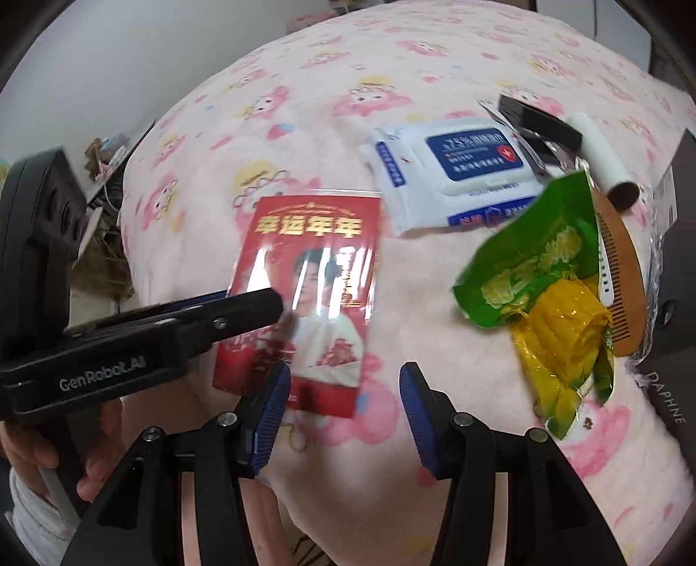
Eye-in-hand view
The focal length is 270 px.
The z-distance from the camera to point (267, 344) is 0.151 metres.
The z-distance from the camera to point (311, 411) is 0.136 metres.
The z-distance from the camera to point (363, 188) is 0.186 metres.
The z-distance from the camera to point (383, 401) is 0.131 metres.
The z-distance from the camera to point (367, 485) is 0.116 metres.
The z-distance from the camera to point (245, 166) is 0.233 metres.
